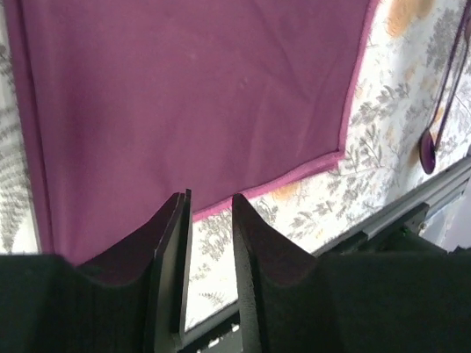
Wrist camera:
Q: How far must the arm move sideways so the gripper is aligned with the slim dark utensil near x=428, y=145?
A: 27.0 centimeters to the right
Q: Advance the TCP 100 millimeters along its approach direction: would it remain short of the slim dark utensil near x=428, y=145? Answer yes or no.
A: Yes
